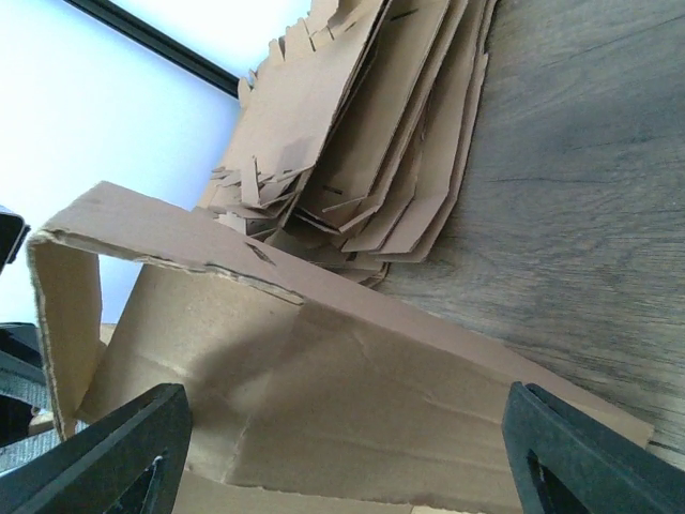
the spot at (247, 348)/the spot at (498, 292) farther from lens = spot at (498, 292)
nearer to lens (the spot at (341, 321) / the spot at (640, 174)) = spot at (341, 321)
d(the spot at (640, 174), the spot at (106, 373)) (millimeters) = 266
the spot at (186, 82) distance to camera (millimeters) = 807
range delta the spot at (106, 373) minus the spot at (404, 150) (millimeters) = -234
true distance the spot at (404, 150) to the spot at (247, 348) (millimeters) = 278
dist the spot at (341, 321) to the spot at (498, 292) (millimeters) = 194
